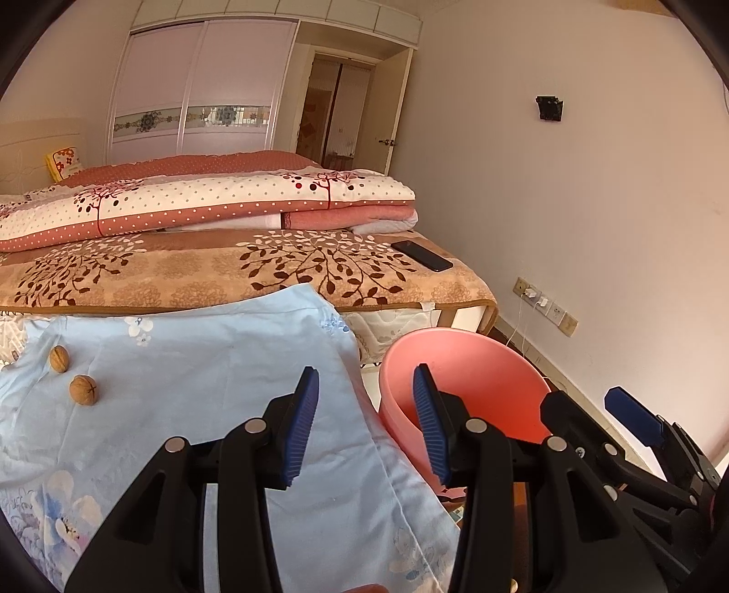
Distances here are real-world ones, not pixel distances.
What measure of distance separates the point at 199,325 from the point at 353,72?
3728 millimetres

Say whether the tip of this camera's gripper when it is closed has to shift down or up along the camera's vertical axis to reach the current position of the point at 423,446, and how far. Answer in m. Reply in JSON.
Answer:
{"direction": "down", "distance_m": 0.090}

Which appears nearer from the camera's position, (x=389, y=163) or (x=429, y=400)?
(x=429, y=400)

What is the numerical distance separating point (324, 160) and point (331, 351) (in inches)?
137.28

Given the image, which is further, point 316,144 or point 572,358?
point 316,144

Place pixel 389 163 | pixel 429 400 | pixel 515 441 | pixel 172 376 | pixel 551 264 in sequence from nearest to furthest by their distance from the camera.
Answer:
pixel 515 441
pixel 429 400
pixel 172 376
pixel 551 264
pixel 389 163

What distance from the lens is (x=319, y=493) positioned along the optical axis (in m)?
0.187

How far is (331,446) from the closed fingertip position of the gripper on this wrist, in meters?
0.142

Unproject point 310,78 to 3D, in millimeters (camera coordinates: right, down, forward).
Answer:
(-667, -2679, 2555)

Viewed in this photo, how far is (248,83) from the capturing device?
5.746 ft

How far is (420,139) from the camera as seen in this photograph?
2.036m

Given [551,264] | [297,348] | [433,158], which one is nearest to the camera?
[297,348]

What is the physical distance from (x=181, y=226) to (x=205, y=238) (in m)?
0.103

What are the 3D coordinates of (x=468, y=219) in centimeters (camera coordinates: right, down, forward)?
(65.3, -52.0, 164.9)

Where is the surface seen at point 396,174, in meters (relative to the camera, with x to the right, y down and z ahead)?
(0.290, -1.174, 2.415)

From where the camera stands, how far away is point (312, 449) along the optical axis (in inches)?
8.87

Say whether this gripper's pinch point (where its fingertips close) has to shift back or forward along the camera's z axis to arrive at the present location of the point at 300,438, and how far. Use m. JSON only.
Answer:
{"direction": "back", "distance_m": 0.045}

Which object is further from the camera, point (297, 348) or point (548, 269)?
point (548, 269)

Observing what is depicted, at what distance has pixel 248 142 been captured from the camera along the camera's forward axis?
2.048 meters

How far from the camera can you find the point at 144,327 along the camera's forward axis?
0.285 meters

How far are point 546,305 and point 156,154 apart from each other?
3.138m

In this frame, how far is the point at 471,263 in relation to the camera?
1651 millimetres

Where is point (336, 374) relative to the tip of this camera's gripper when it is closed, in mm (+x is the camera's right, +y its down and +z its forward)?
(-31, 46, 172)

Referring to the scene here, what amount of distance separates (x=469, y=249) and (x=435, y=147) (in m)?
0.881

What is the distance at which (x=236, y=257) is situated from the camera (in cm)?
49.7

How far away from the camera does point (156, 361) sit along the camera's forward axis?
261mm

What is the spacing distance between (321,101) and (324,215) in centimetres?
311.7
